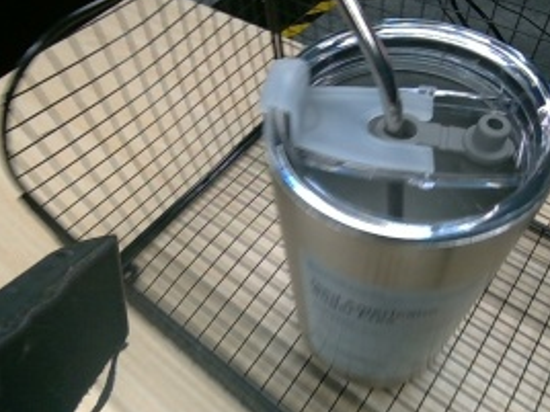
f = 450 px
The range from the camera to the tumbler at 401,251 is 130mm.
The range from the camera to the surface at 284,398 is 258mm.
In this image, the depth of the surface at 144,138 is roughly 402mm.
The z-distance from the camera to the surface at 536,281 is 281mm.
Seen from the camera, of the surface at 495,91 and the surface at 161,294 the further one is the surface at 161,294.
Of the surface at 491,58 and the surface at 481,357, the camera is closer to the surface at 491,58.
